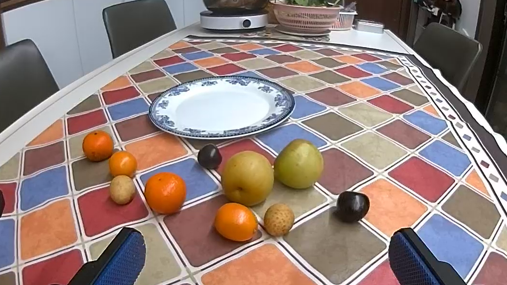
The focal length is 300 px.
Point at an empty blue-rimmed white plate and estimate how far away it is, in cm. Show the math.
Location: (162, 111)
Edges: (151, 122), (293, 94)
Apparent size = sqrt((293 - 151)^2 + (122 - 94)^2) = 145 px
True size: about 21.7 cm
Distance = focal length * true size / apparent size = 300 * 21.7 / 145 = 44.9 cm
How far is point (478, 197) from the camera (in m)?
0.28
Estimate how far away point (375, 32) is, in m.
1.11
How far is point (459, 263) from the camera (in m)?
0.20
